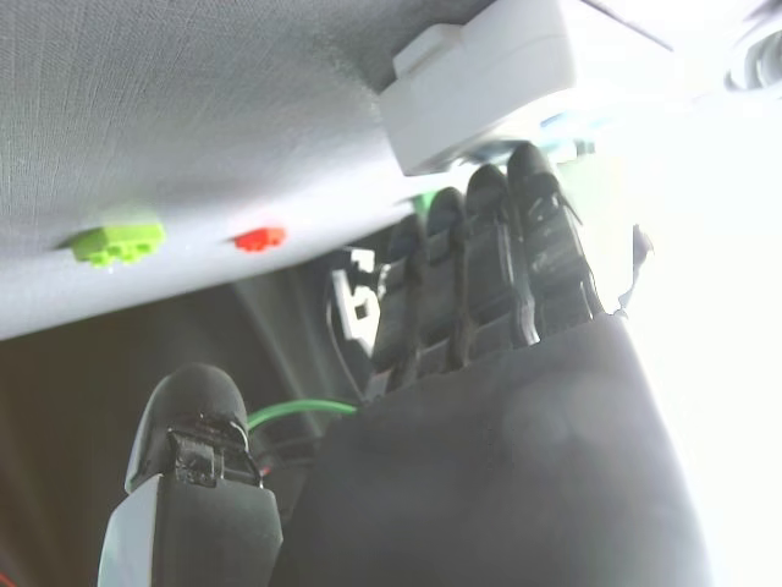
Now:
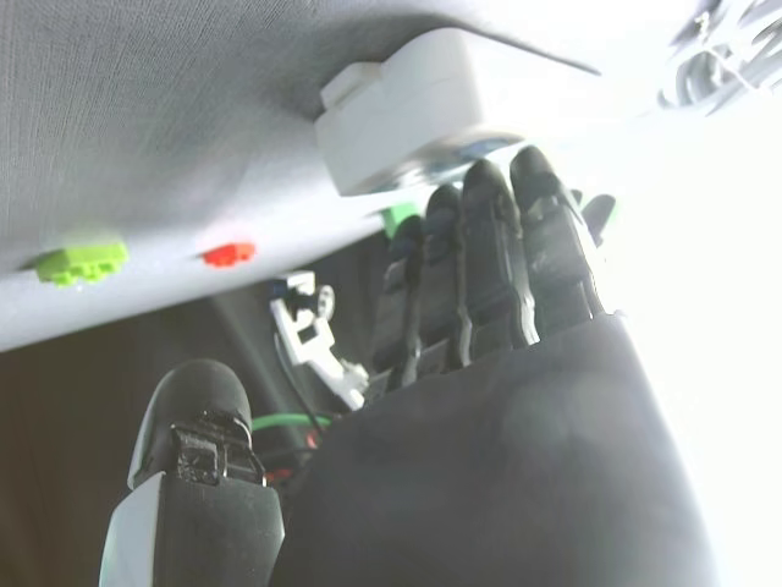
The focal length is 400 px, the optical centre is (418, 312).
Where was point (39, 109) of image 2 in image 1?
[103, 62]
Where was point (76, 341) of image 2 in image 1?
[101, 324]
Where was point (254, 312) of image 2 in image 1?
[276, 299]
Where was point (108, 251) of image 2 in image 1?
[146, 231]
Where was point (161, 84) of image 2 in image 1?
[234, 39]
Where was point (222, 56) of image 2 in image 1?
[305, 7]
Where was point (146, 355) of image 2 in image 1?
[168, 339]
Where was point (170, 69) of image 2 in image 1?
[247, 20]
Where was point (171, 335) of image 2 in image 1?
[194, 320]
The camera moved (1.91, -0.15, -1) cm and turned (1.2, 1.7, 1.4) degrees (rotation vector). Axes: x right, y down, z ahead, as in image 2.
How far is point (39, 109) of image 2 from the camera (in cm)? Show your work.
Same point in image 1: (103, 62)
Lens distortion: too large to triangulate
Depth ~ 9.2 cm
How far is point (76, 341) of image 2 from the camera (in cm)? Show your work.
Same point in image 1: (101, 324)
Lens distortion: small
Corrected for the turn = (101, 324) rotated by (-1.2, -1.7, -1.4) degrees = (81, 341)
Disparity in x = 81 - 76 = 5 px, too small to triangulate
Depth ~ 63.2 cm
